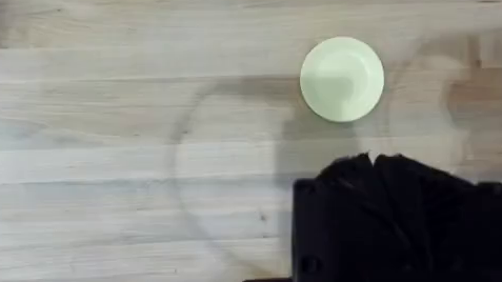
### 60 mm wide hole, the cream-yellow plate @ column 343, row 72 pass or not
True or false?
False

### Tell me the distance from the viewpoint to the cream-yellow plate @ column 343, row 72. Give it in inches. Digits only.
20.8

